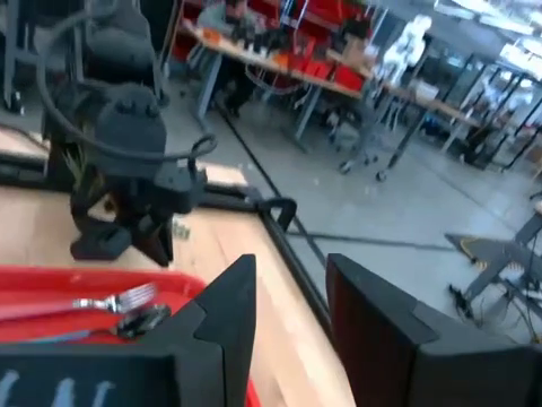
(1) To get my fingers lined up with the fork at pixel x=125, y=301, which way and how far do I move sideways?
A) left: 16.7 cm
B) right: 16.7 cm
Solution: A
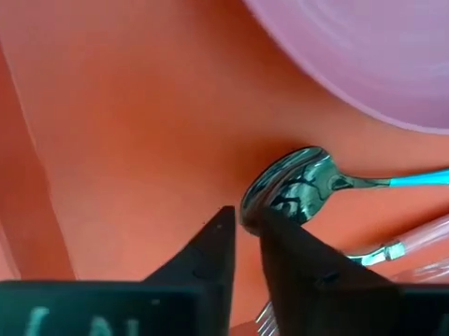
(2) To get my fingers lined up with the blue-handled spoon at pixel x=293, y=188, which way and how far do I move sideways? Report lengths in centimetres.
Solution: Right: 1.9 cm.
